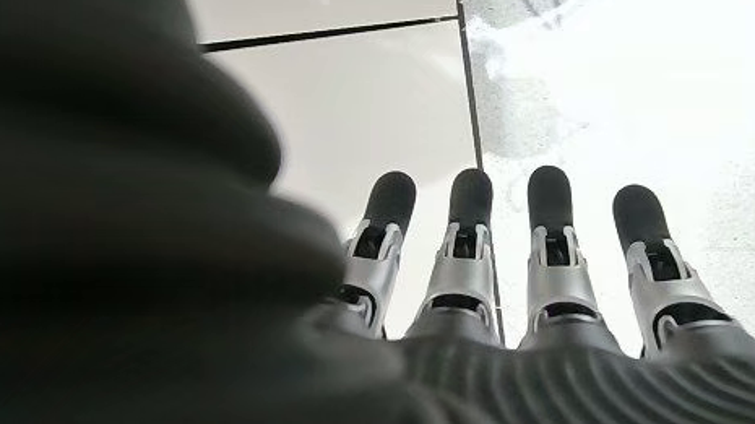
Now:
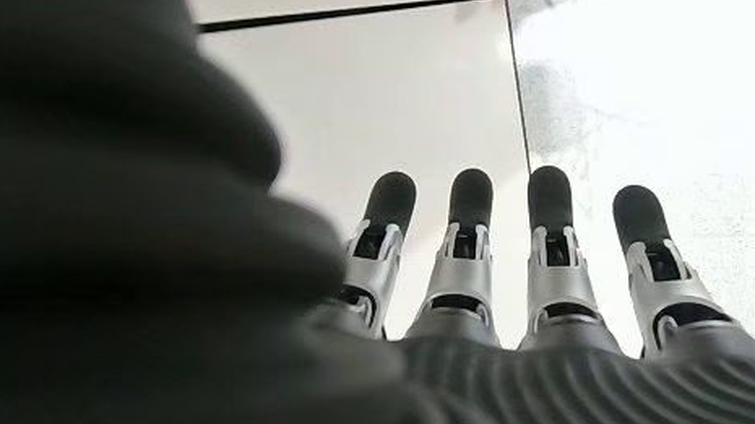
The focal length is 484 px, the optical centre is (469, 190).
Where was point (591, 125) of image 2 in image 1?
[546, 139]
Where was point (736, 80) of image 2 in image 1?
[675, 100]
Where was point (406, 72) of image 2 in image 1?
[369, 88]
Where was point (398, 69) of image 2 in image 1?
[362, 86]
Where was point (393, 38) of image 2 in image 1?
[357, 58]
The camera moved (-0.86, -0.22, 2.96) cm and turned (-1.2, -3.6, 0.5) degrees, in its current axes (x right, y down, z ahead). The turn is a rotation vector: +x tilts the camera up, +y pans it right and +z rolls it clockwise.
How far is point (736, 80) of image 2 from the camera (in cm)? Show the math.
Match in image 1: (675, 100)
Lens distortion: small
Corrected for the turn = (675, 100) rotated by (1.2, 3.6, -0.5) degrees = (712, 85)
Disparity in x = 712 − 736 = -24 px
Pixels from centre = 712 − 469 = 243 px
Depth = (focal length × move right − pixels from centre × move ahead) / disparity = (484 × (-0.86) − 243 × 2.96) / (-24) = (-416.24 − 719.28) / (-24) = -1135.52 / (-24) = 47.3 cm
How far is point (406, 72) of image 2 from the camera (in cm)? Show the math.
Match in image 1: (369, 88)
Lens distortion: small
Corrected for the turn = (369, 88) rotated by (1.2, 3.6, -0.5) degrees = (399, 79)
Disparity in x = 399 − 406 = -7 px, too small to triangulate
Estimated depth ≈ 29.5 cm
